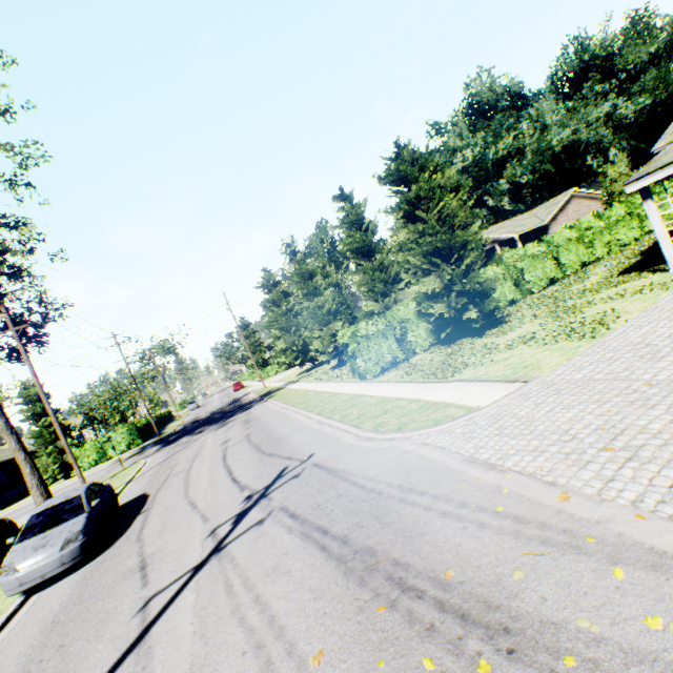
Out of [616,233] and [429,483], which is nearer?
[429,483]

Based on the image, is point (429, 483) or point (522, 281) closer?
point (429, 483)

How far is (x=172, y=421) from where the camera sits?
5353cm

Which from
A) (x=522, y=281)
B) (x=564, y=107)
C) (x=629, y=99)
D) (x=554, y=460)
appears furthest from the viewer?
(x=564, y=107)

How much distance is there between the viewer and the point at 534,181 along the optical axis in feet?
167

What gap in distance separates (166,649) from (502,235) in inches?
1515

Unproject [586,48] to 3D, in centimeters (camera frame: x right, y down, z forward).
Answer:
(3254, -3747, 4384)

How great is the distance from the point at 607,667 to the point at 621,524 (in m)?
1.46

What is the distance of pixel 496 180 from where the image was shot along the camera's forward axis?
61.3 m

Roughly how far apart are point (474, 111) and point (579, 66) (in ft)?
72.3

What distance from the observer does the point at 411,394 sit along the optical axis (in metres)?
10.8

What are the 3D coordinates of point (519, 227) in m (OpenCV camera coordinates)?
(19.32, -11.46, 35.44)

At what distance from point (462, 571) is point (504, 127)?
75.0 metres

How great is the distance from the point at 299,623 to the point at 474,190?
69.7 meters

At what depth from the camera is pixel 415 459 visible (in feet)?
21.7

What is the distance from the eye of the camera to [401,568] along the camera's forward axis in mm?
4066

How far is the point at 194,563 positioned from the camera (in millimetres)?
6379

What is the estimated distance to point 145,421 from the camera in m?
41.1

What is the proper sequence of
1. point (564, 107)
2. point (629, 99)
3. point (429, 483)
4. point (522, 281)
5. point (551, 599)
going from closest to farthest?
point (551, 599) → point (429, 483) → point (522, 281) → point (629, 99) → point (564, 107)

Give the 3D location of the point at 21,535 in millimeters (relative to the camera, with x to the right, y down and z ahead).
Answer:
(-8614, 5450, 9203)

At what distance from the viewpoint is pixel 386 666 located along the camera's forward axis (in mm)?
3033

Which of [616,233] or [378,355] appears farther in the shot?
[616,233]

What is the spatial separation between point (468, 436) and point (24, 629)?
9.66 metres
